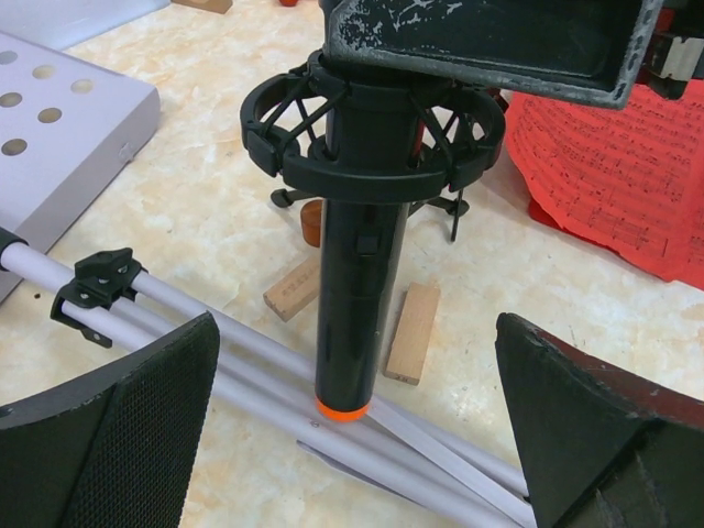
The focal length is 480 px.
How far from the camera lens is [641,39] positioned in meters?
0.100

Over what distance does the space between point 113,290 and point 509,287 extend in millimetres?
290

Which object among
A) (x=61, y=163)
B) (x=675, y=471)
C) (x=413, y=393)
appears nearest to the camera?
(x=675, y=471)

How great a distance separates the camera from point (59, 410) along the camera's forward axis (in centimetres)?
7.5

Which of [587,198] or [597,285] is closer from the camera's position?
[597,285]

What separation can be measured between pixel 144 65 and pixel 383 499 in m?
0.507

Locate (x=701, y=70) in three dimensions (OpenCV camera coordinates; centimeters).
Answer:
(8.9, -4.9, 11.8)

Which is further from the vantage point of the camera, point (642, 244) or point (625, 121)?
point (625, 121)

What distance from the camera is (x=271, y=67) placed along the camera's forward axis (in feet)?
1.747

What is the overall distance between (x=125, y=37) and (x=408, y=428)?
0.549 m

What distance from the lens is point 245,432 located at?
1.061 ft

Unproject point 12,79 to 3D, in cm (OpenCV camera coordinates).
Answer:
(-31.5, -17.1, 44.0)

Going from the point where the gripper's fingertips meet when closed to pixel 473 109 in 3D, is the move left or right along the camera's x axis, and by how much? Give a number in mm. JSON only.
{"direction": "right", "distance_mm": 39}

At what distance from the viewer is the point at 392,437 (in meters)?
0.276

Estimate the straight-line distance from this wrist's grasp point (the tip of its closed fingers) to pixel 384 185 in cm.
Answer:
4.4

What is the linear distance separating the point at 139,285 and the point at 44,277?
58 millimetres

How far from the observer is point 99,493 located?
3.12 inches

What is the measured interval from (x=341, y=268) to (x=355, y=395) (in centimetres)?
8.1

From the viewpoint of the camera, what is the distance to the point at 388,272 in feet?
0.631

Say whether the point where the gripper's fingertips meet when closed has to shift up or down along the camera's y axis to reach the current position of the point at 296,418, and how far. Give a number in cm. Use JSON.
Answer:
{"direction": "down", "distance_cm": 6.6}

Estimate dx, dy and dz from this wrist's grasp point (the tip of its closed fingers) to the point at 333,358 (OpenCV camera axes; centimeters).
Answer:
(-1.0, 2.4, 7.1)

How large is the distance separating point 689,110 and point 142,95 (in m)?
0.560

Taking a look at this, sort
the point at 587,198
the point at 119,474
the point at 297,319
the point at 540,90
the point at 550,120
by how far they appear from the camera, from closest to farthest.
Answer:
the point at 119,474 < the point at 540,90 < the point at 297,319 < the point at 587,198 < the point at 550,120

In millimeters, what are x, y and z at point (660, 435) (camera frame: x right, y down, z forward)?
(46, 25, 69)

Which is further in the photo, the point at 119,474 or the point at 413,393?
the point at 413,393

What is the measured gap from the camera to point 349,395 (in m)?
0.235

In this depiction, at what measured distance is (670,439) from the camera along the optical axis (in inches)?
2.64
